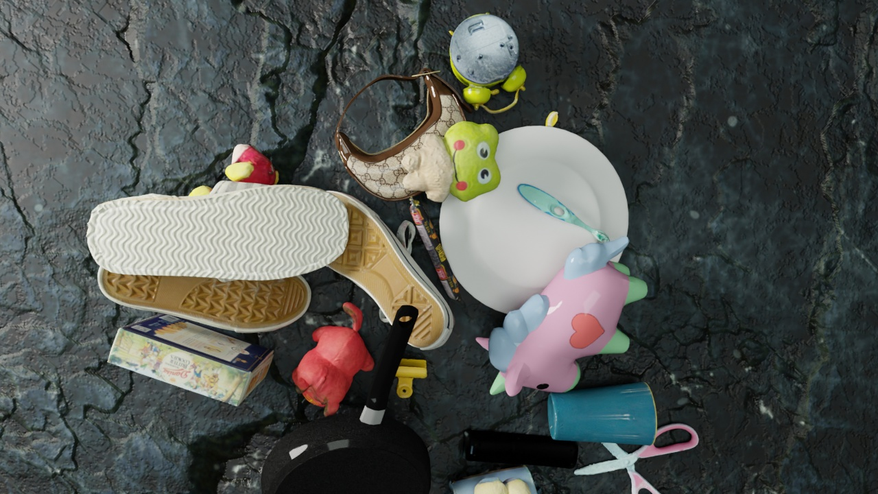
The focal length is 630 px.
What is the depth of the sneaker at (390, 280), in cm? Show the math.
Opposite edges: (327, 191), (453, 318)
Actual size across the line of sight ≈ 21.6 cm
Apparent size = √((453 − 327)² + (318 − 191)²) = 179 px
Distance from the camera = focal length × actual size / apparent size = 630 × 21.6 / 179 = 76.0 cm
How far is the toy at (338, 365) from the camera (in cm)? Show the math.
Opposite edges: (361, 311), (297, 388)
Actual size across the line of sight ≈ 12.1 cm
Apparent size = √((361 − 297)² + (388 − 311)²) = 100 px
Distance from the camera = focal length × actual size / apparent size = 630 × 12.1 / 100 = 76.2 cm
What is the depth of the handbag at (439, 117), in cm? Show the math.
Opposite edges: (432, 71), (361, 186)
Actual size across the line of sight ≈ 16.1 cm
Apparent size = √((432 − 361)² + (186 − 71)²) = 135 px
Distance from the camera = focal length × actual size / apparent size = 630 × 16.1 / 135 = 75.1 cm
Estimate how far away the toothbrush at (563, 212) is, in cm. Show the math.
Opposite edges: (517, 187), (610, 240)
Actual size across the line of sight ≈ 13.1 cm
Apparent size = √((610 − 517)² + (240 − 187)²) = 107 px
Distance from the camera = focal length × actual size / apparent size = 630 × 13.1 / 107 = 77.1 cm
